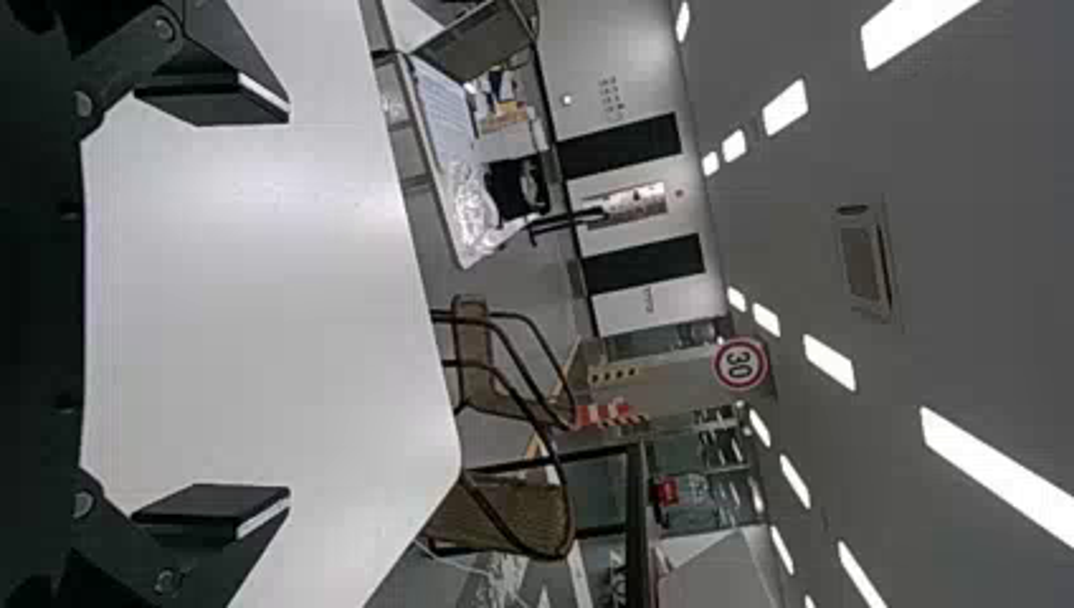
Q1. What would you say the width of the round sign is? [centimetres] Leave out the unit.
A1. 45

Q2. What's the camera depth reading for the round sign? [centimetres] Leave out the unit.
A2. 476

